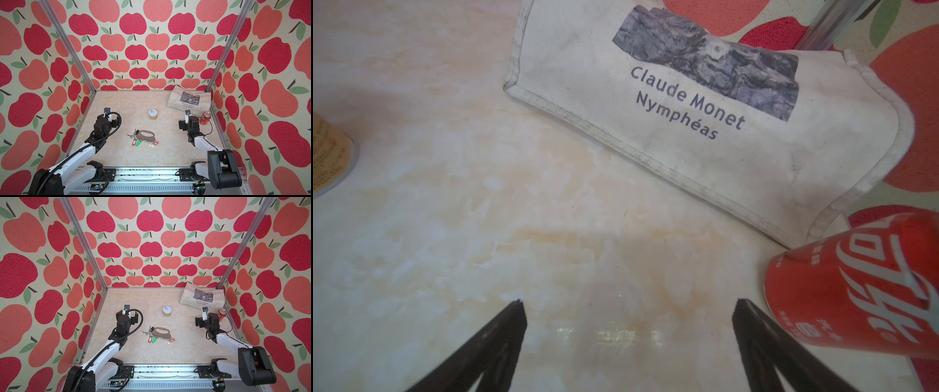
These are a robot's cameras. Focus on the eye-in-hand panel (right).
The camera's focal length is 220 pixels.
To be in line with the canvas tote bag located at x=686, y=119, the fingertips should slide 5.3 cm to the right.
The lateral move that lines the hand up with the red cola can located at x=855, y=288 is 12.7 cm to the right.
On the wrist cam picture, the canvas tote bag located at x=686, y=119 is away from where the fingers aim, vertically, by 5.0 cm up.
